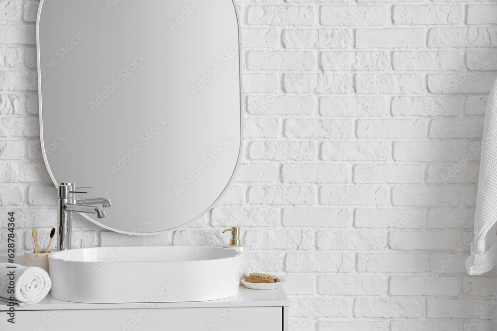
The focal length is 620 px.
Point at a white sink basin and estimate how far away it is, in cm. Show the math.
Position in the image: (145, 274)
Endpoints: (51, 276), (239, 273)
Apparent size = √((239 - 51)² + (276 - 273)²) = 188 px
Real size ≈ 49.0 cm
Depth = focal length · real size / apparent size = 620 · 49.0 / 188 = 161.6 cm
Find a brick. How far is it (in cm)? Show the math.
Position in the image: (245, 217)
Endpoints: (210, 216), (279, 217)
Apparent size = √((279 - 210)² + (217 - 216)²) = 69 px
Real size ≈ 21.6 cm
Depth = focal length · real size / apparent size = 620 · 21.6 / 69 = 194.1 cm
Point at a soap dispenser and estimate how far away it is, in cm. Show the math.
Position in the image: (239, 249)
Endpoints: (232, 227), (247, 275)
Apparent size = √((247 - 232)² + (275 - 227)²) = 50 px
Real size ≈ 15.1 cm
Depth = focal length · real size / apparent size = 620 · 15.1 / 50 = 187.2 cm
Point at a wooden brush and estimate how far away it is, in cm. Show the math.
Position in the image: (259, 280)
Endpoints: (245, 279), (276, 281)
Apparent size = √((276 - 245)² + (281 - 279)²) = 31 px
Real size ≈ 8.9 cm
Depth = focal length · real size / apparent size = 620 · 8.9 / 31 = 178.0 cm
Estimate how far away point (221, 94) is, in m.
1.939
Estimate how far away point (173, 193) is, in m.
1.925
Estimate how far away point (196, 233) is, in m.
1.956
